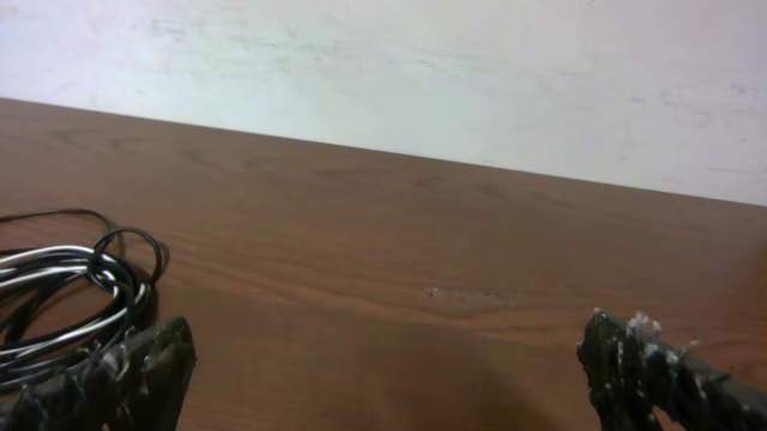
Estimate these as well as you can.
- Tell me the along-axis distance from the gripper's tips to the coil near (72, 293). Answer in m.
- Roughly 0.18m.
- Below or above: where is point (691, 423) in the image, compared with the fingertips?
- Below.
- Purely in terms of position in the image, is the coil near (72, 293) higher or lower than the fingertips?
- Higher.
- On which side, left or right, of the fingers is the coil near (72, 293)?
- Left!
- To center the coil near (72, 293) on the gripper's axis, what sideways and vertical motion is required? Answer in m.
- Left 0.25m, then down 0.12m.
